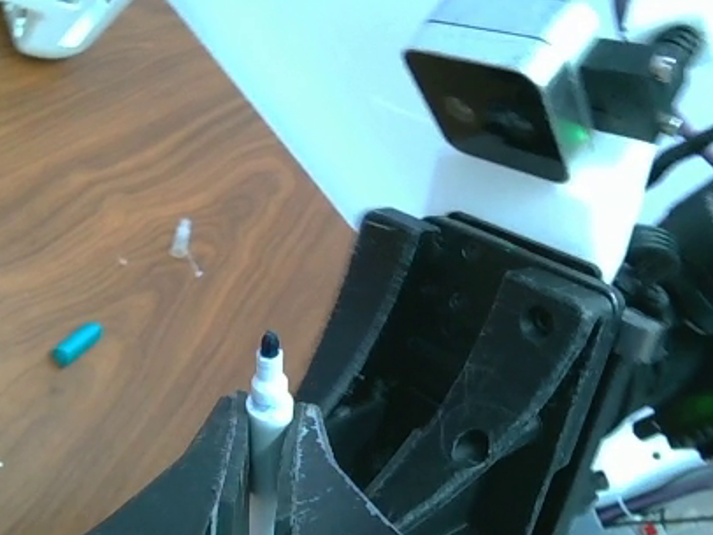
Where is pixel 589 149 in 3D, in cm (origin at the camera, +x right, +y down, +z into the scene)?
(5.6, -2.8, 17.1)

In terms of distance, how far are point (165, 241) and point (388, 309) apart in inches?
13.10

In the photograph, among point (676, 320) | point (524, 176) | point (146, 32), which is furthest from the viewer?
point (146, 32)

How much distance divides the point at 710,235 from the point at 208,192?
0.409m

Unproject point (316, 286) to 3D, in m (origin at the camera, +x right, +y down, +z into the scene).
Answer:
(-0.035, 0.017, 0.599)

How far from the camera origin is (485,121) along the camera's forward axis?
17.6 cm

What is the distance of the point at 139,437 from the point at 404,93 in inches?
17.08

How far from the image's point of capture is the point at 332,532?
0.250 ft

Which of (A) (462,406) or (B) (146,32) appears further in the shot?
(B) (146,32)

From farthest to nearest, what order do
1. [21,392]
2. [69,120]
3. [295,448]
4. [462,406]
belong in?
[69,120], [21,392], [462,406], [295,448]

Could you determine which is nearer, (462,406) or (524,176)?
(462,406)

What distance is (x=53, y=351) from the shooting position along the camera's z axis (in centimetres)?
36.6

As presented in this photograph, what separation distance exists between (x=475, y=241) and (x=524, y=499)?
2.64 inches

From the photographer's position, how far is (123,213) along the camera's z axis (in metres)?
0.464

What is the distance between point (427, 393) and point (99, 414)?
25.0 cm

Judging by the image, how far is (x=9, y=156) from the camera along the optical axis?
414 millimetres

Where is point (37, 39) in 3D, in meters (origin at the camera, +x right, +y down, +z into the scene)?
(-0.213, -0.152, 0.448)

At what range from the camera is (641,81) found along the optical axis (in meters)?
0.153

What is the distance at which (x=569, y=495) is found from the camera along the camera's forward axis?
0.594 ft

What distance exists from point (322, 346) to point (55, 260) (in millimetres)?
274

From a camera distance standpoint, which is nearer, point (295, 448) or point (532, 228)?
point (295, 448)

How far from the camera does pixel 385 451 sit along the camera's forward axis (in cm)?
19.3

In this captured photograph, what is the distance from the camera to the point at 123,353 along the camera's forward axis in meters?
0.406
